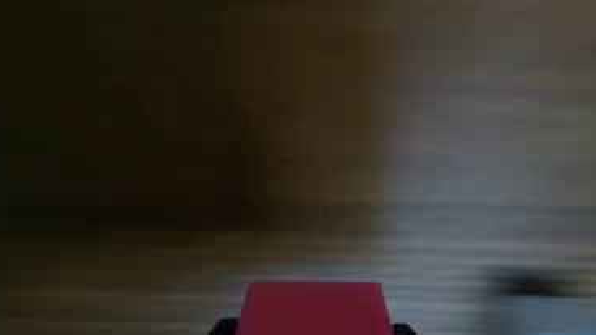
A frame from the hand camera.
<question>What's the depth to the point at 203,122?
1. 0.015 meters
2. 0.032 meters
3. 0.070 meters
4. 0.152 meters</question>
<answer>4</answer>
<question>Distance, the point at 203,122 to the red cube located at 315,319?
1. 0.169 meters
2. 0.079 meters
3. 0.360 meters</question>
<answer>2</answer>
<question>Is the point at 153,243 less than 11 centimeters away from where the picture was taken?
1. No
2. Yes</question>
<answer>1</answer>
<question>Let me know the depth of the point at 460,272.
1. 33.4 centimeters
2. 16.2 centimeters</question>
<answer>2</answer>
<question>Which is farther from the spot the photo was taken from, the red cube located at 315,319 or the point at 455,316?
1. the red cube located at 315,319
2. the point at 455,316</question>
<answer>2</answer>
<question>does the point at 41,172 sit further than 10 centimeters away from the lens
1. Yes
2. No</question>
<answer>1</answer>
